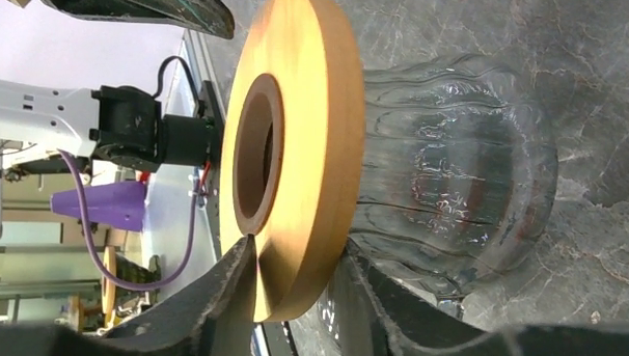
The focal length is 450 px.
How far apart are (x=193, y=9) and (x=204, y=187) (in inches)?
17.23

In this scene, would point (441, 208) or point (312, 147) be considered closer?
point (312, 147)

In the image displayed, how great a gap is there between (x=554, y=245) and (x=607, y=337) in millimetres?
165

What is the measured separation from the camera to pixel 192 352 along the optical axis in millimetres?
67

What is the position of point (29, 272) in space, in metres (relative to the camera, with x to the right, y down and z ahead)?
(-3.610, 1.196, 5.485)

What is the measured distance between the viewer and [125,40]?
771 mm

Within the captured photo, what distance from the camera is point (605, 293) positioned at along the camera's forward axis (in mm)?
162

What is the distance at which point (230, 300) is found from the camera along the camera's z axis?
3.87 inches

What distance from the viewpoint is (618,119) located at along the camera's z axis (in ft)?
0.54

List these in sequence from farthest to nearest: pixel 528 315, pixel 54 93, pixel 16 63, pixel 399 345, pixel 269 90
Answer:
1. pixel 16 63
2. pixel 54 93
3. pixel 528 315
4. pixel 269 90
5. pixel 399 345

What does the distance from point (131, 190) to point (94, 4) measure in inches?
36.68

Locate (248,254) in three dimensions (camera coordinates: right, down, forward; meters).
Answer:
(-0.019, 0.023, 0.131)

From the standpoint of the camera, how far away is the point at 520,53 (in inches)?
7.93

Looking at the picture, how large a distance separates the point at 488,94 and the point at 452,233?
5.5cm

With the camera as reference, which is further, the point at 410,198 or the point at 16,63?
the point at 16,63

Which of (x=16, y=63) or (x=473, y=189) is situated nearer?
(x=473, y=189)

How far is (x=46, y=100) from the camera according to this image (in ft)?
1.49

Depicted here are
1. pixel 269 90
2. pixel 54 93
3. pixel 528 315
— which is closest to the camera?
pixel 269 90

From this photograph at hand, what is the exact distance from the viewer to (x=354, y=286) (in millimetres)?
105

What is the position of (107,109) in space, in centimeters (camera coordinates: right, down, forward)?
(-22.8, -7.5, 48.9)

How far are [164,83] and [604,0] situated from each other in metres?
0.78

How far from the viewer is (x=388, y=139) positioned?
0.16m

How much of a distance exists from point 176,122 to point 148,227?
0.51m
